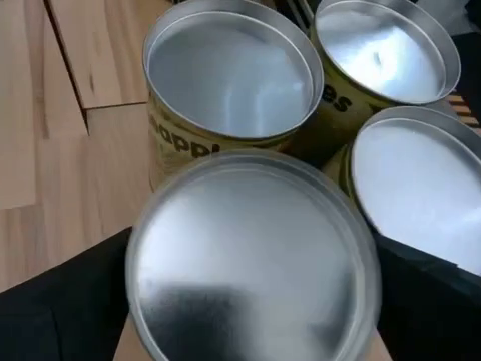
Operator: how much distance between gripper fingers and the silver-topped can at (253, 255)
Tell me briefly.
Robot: roughly 2.5 centimeters
